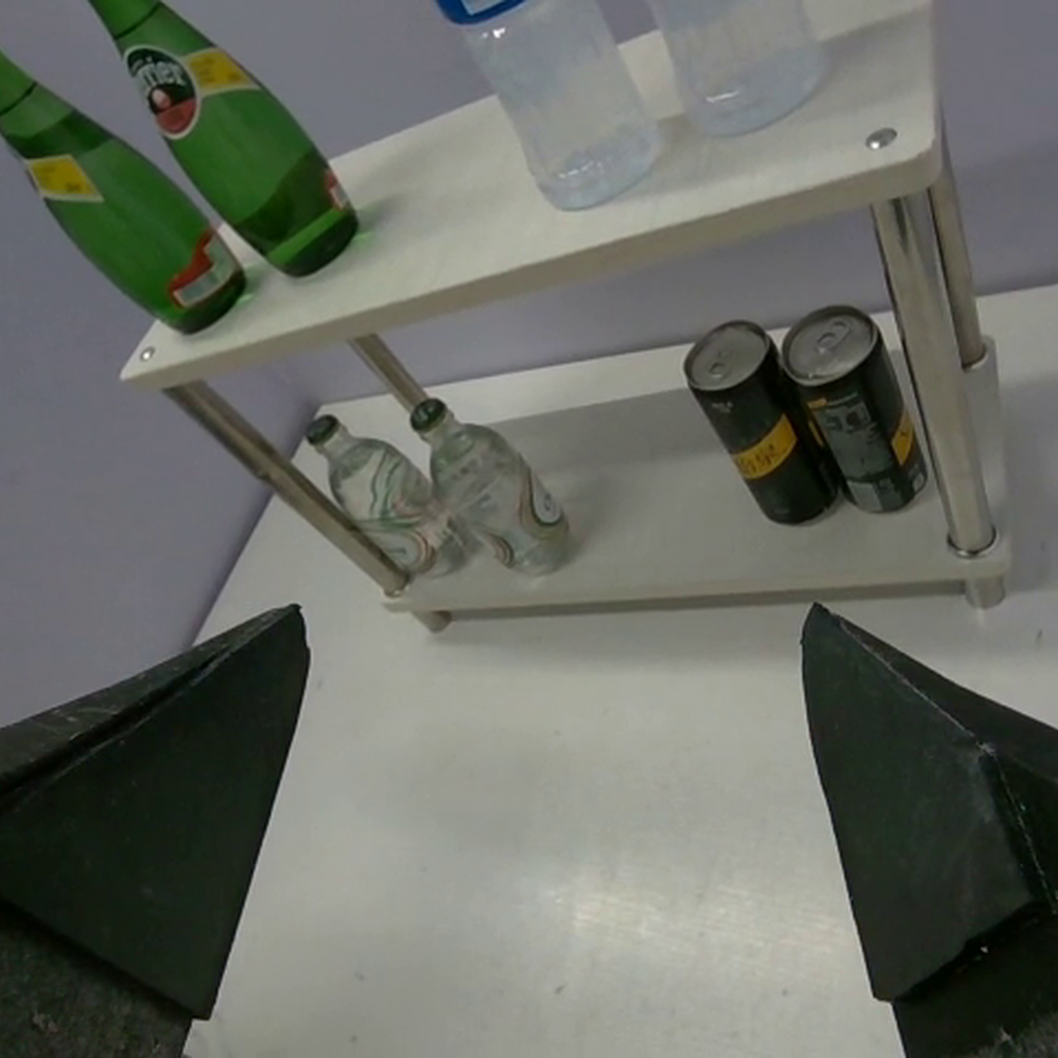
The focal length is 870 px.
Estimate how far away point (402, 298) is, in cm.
44.5
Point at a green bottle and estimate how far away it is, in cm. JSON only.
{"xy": [236, 142], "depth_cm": 45.2}
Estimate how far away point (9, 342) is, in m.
0.818
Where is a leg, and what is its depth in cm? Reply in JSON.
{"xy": [197, 397], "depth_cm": 58.0}
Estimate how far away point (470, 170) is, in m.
0.498
